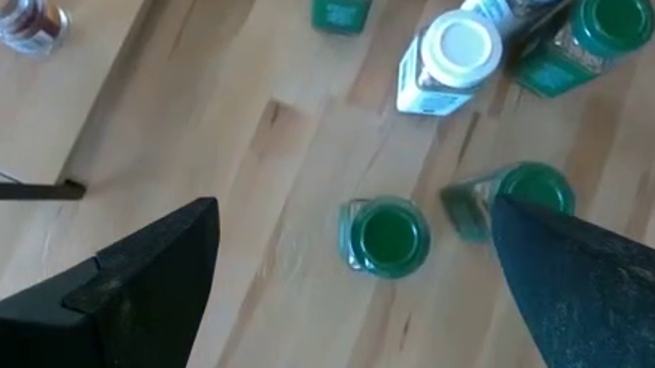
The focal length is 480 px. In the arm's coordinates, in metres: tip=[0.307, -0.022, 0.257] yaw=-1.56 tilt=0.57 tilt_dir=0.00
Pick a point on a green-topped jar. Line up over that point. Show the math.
Green-topped jar: pixel (386, 234)
Spot straight below the gripper: (319, 233)
Gap right in the picture ≈ 0.034 m
Gap up in the picture ≈ -0.002 m
Picture right, in the arm's axes = (cos(yaw), sin(yaw)) = (cos(-1.56), sin(-1.56)) = (0.011, -1.000)
Picture up, in the arm's axes = (-sin(yaw), cos(yaw)) = (1.000, 0.011)
Move = gap right × picture right + gap up × picture up = 0.034 × (0.011, -1.000) + (-0.002) × (1.000, 0.011) = (-0.002, -0.034) m
Target = tip + move = (0.307, -0.022) + (-0.002, -0.034) = (0.305, -0.056) m
Length of the move = √((-0.002)² + (-0.034)²) = 0.034 m
Lined up before moving (within 0.02 m)? 0.034 ≥ 0.02, so no
